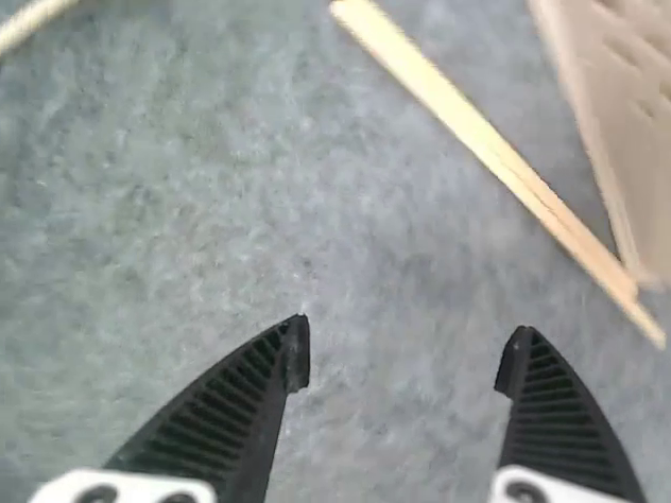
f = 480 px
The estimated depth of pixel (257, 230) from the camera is 18.8 cm.
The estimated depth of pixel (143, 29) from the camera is 16.9 cm.
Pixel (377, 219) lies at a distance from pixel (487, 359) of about 8.1 cm.
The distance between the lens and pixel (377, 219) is 19.1 cm.
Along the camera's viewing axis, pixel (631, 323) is 21.2 cm out.
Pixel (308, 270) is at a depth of 19.4 cm.
